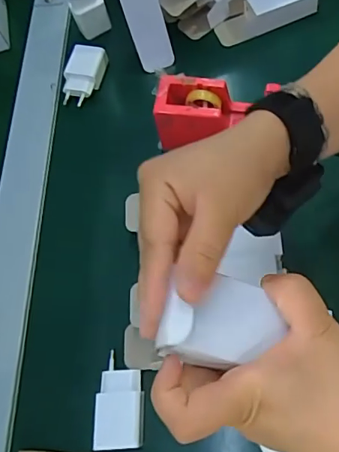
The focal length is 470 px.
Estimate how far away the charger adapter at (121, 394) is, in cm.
41.4
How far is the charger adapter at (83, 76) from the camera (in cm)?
57.0
